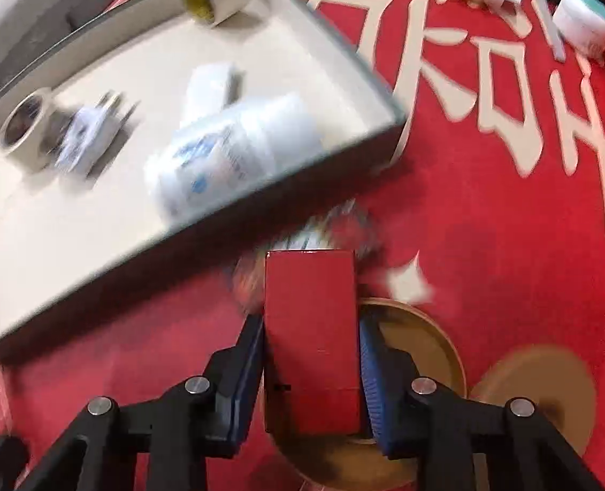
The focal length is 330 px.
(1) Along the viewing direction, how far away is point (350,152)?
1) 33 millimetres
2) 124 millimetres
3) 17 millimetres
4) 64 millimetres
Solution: 2) 124 millimetres
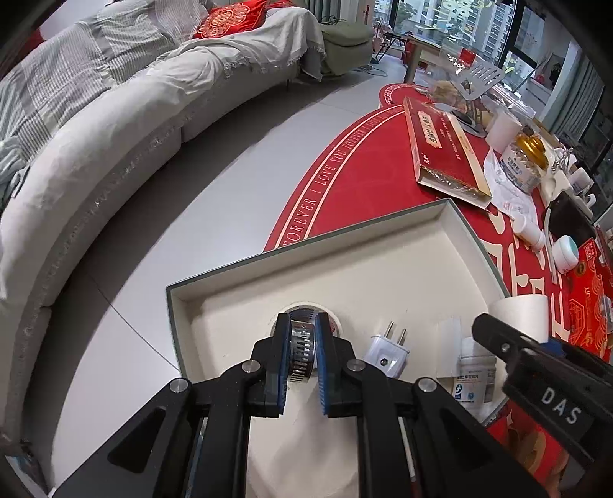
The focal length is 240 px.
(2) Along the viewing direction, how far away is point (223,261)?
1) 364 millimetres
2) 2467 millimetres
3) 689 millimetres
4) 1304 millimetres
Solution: 3) 689 millimetres
